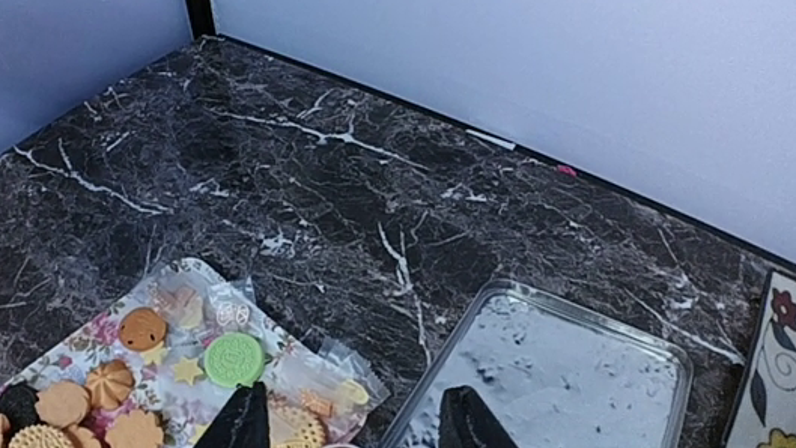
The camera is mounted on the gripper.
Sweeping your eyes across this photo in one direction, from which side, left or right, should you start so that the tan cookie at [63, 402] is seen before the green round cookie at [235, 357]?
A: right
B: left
B

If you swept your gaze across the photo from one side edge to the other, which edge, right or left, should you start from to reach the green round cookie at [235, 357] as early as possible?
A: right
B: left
B

